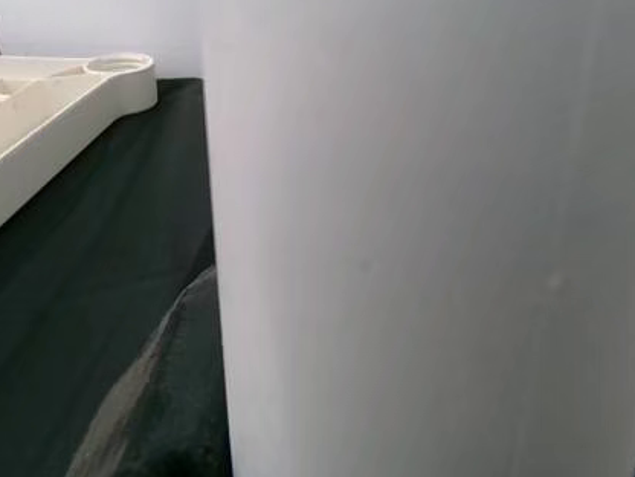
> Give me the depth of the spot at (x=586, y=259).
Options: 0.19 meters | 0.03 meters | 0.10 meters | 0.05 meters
0.05 meters
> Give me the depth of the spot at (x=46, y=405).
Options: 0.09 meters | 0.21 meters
0.21 meters
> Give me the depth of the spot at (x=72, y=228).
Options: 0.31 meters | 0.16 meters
0.31 meters
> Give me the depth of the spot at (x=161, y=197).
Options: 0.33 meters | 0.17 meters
0.33 meters
